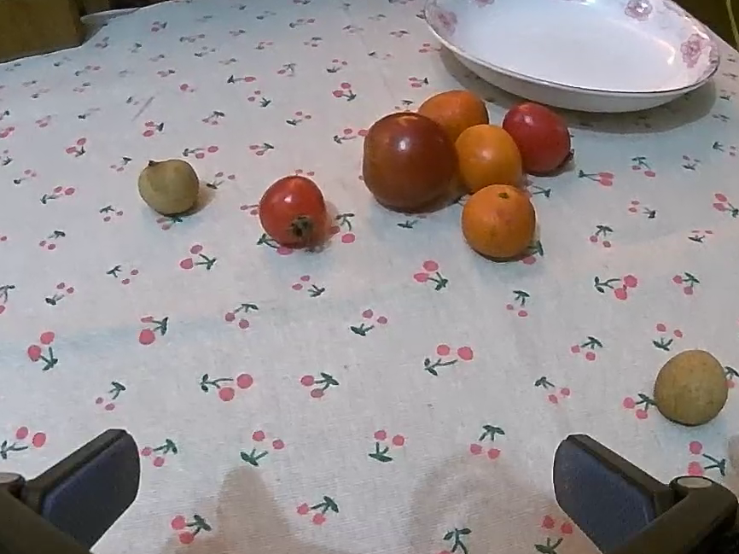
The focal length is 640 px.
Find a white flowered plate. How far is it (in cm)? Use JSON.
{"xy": [572, 38], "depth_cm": 37.7}
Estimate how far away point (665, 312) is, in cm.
23.2
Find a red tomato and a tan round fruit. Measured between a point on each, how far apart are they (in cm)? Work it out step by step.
Red tomato: pixel (535, 136), depth: about 28.1 cm
Tan round fruit: pixel (167, 186), depth: about 27.6 cm
Gap across the image: about 17.0 cm
Depth gap = 28.1 - 27.6 = 0.5 cm
Straight-line distance = sqrt(gap across the image^2 + depth gap^2) = sqrt(17.0^2 + 0.5^2) = 17.0 cm
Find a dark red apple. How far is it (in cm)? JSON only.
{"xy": [410, 161], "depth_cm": 26.4}
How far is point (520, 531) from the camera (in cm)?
17.9
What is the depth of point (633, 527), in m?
0.100
